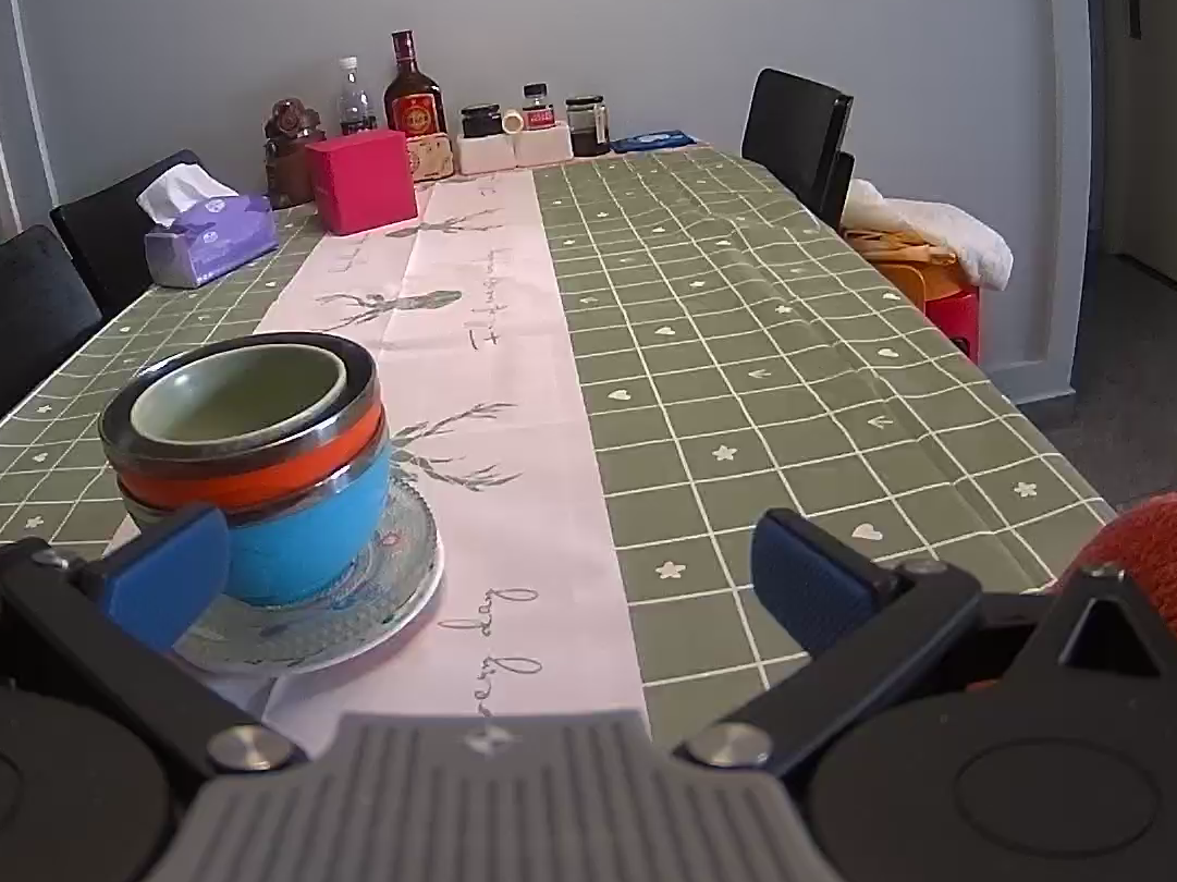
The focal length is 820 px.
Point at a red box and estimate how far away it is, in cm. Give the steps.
Position in the image: (363, 186)
Opposite edges: (312, 191), (409, 172)
Size in the image = sqrt((409 - 312)^2 + (191 - 172)^2) = 99 px
Physical size ≈ 14.0 cm
Depth = focal length * physical size / size in the image = 820 * 14.0 / 99 = 116.0 cm
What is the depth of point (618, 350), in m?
0.624
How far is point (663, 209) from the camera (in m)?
0.983
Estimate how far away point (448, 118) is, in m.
1.425
